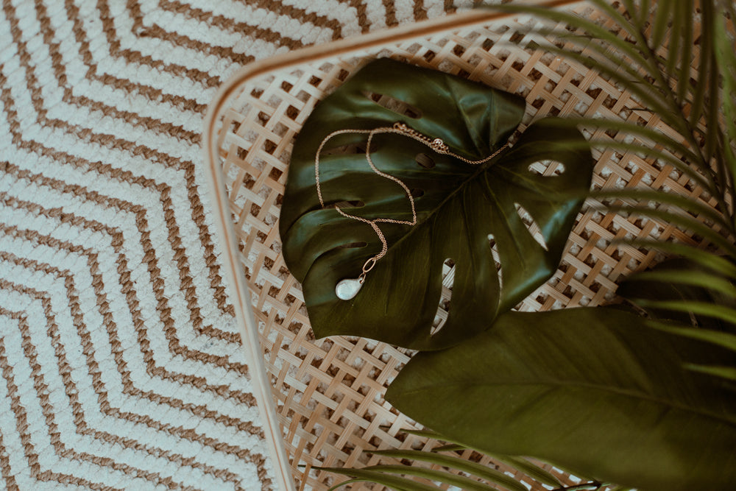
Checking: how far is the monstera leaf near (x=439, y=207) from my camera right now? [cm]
The monstera leaf near (x=439, y=207) sits about 43.5 centimeters away.
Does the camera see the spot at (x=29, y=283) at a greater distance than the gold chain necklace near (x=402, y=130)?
yep
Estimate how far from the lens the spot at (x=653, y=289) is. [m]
0.419 meters, roughly.
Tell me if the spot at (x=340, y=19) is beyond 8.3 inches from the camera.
yep
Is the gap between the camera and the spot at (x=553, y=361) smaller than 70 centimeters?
yep
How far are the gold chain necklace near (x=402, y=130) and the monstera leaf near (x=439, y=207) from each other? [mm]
Estimated: 52 millimeters.
